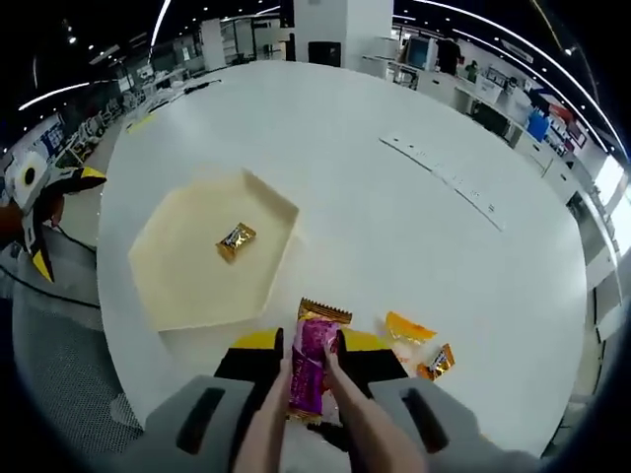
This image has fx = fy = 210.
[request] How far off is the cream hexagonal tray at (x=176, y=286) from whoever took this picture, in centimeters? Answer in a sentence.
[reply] The cream hexagonal tray at (x=176, y=286) lies at roughly 19.7 cm from the camera.
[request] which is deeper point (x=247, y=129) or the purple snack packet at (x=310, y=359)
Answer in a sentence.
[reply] Of point (x=247, y=129) and the purple snack packet at (x=310, y=359), the one farther from the camera is point (x=247, y=129).
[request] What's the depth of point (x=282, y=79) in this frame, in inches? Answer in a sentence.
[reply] The camera is separated from point (x=282, y=79) by 27.0 in.
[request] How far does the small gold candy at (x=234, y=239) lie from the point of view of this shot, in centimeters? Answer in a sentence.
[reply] In camera coordinates, the small gold candy at (x=234, y=239) has a depth of 22.3 cm.
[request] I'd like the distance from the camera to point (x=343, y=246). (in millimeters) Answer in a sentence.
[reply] Relative to the camera, point (x=343, y=246) sits at a depth of 231 mm.
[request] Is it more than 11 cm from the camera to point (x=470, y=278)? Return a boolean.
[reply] true
